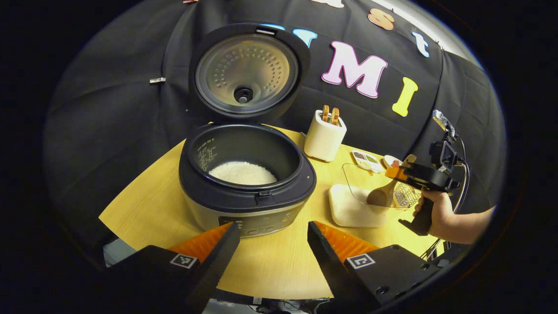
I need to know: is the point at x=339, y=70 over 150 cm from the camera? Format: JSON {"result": false}
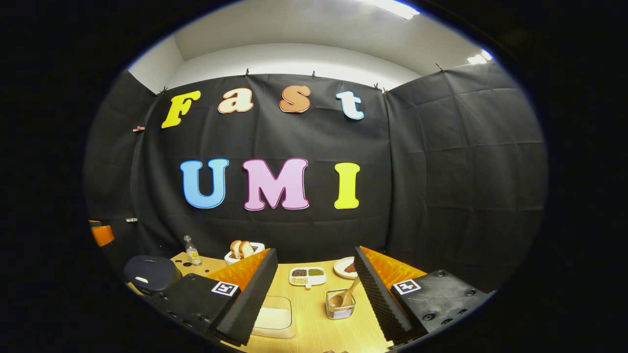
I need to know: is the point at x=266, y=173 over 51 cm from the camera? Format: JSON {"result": true}
